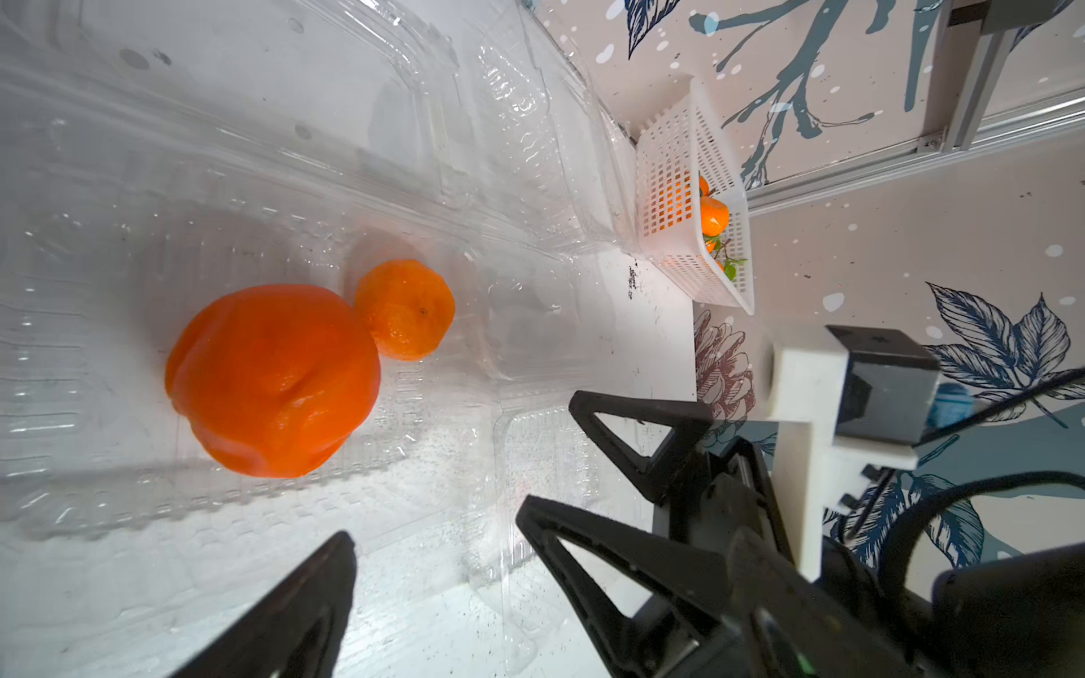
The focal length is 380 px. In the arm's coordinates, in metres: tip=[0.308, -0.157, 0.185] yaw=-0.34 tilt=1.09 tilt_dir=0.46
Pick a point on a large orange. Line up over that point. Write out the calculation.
Large orange: at (272, 378)
Going straight down, the gripper lands at: (276, 483)
Error right in the picture: about -0.031 m
Error up in the picture: about 0.043 m
Picture right, in the arm's axes = (cos(yaw), sin(yaw)) = (cos(-0.34), sin(-0.34)) = (0.943, -0.333)
Picture up, in the arm's axes = (-sin(yaw), cos(yaw)) = (0.333, 0.943)
Move = error right * picture right + error up * picture up = -0.031 * (0.943, -0.333) + 0.043 * (0.333, 0.943) = (-0.015, 0.051) m
Target = tip + move = (0.308, -0.157) + (-0.015, 0.051) = (0.293, -0.106) m
Distance to move = sqrt((-0.015)^2 + 0.051^2) = 0.053 m
Lined up to begin with (within 0.02 m)? 0.053 >= 0.02, so no
